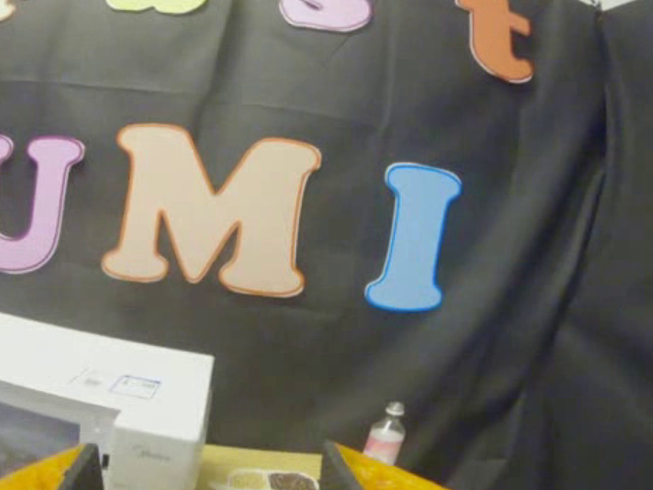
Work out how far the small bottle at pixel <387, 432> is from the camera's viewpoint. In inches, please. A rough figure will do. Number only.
29

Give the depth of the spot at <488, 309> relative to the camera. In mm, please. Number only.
898

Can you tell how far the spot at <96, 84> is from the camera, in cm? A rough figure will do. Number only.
76

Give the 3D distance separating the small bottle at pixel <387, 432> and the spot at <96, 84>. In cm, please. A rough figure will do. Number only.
93

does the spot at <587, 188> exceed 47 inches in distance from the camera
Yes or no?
No.

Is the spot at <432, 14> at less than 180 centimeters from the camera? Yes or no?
Yes.

